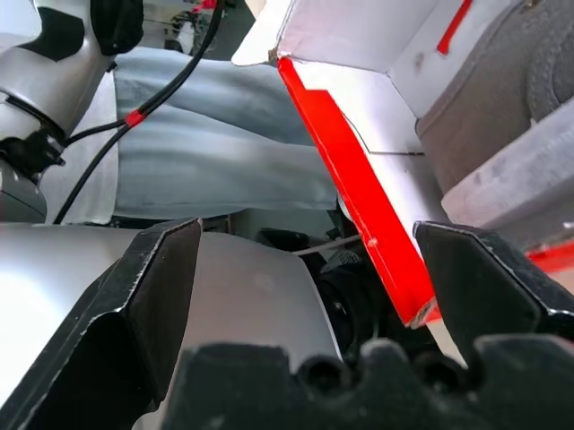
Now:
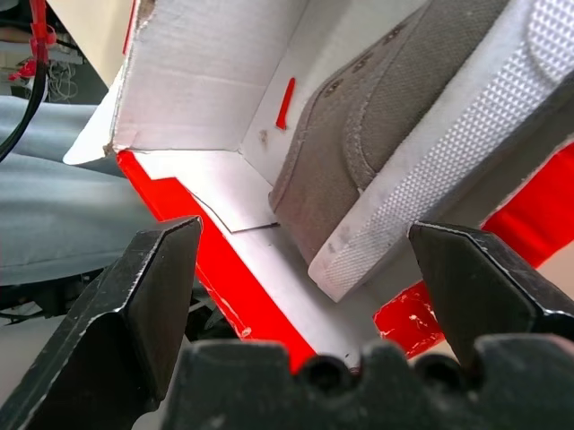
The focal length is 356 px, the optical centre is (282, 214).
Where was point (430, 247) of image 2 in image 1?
on the gripper
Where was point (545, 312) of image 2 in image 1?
on the gripper
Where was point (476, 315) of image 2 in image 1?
on the gripper
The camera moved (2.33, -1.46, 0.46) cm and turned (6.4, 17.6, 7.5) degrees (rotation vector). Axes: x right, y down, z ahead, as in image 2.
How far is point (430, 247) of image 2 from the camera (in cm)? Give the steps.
Match in image 1: it moves with the camera, so can't triangulate
Estimated depth: about 9.0 cm
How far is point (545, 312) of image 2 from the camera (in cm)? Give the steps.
Match in image 1: it moves with the camera, so can't triangulate
Estimated depth: about 5.8 cm
